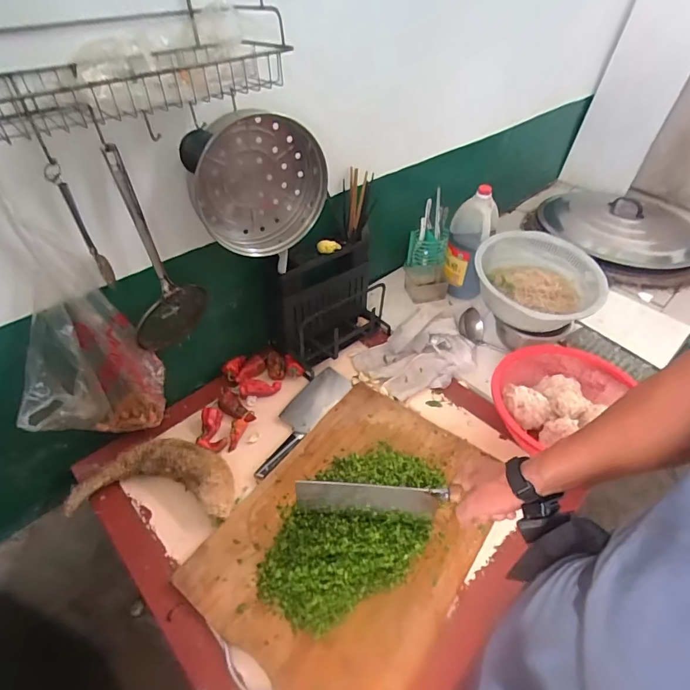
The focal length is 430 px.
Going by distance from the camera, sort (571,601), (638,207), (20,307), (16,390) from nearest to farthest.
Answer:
1. (571,601)
2. (20,307)
3. (16,390)
4. (638,207)

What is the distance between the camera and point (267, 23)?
657 mm

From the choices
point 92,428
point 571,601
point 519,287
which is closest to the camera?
point 571,601

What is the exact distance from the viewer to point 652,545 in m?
0.27

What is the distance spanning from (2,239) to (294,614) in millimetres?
660

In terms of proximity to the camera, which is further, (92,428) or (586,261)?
(586,261)

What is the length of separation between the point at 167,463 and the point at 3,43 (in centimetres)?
64.9

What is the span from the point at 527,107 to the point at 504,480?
137.5cm

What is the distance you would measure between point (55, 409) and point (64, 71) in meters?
0.50

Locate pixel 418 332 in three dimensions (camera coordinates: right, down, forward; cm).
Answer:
(17.4, -2.8, 101.6)

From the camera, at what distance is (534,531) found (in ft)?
1.78

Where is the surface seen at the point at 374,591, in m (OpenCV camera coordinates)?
(0.043, 0.369, 0.641)

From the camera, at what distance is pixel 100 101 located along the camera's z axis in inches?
19.82

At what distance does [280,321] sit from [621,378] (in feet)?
2.50

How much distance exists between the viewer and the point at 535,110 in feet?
4.79

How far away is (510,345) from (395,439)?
45.0cm

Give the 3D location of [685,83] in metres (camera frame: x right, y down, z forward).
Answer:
(1.239, -0.955, 1.564)

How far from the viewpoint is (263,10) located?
2.017ft

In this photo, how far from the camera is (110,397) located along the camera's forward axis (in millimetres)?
781

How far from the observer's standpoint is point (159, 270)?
71.3 centimetres

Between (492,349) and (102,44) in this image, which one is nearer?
(102,44)

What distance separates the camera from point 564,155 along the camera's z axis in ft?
6.26

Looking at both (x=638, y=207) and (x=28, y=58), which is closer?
(x=28, y=58)
